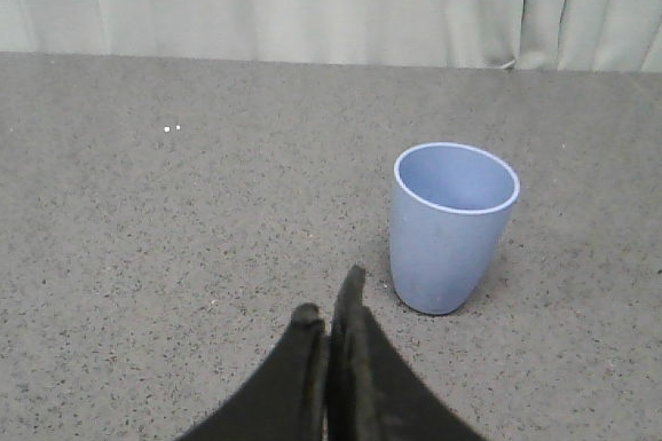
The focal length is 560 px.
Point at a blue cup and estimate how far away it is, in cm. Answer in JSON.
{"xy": [456, 191], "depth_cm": 40.2}
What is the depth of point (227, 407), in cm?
7.9
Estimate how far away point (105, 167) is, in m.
0.520
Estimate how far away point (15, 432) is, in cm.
31.4
